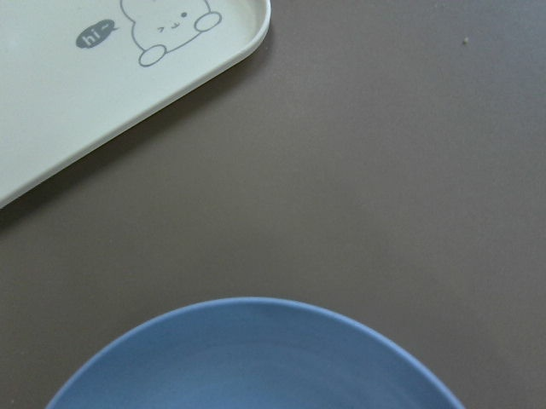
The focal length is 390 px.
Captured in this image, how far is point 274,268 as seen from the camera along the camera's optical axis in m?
0.21

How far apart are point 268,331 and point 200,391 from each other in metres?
0.04

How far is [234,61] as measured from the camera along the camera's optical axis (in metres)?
0.24

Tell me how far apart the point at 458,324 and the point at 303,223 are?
90mm

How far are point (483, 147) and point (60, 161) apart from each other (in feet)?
0.78

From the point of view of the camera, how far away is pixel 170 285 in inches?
8.32

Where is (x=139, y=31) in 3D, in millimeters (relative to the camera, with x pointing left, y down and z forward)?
(88, -112, 256)

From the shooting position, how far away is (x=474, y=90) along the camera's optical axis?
0.22m

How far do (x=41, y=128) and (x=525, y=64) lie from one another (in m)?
0.29

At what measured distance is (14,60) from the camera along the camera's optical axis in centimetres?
26.1

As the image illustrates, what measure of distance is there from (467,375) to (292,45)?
0.665ft

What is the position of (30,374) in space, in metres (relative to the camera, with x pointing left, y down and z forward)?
(0.129, 0.091, 0.207)

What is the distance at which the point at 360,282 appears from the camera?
201 mm

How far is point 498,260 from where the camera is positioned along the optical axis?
0.20 m

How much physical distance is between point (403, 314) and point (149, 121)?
180mm

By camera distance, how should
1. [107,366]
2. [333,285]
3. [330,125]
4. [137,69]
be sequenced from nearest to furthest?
[107,366], [333,285], [330,125], [137,69]

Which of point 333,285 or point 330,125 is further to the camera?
point 330,125

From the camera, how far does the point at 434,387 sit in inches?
6.37

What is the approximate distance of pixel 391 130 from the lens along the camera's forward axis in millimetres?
220

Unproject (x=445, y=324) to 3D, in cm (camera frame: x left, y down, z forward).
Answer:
(-8.4, 5.9, 19.2)

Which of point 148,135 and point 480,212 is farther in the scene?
point 148,135

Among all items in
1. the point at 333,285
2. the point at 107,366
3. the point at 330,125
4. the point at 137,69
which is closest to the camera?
the point at 107,366

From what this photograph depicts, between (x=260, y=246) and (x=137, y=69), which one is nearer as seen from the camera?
(x=260, y=246)
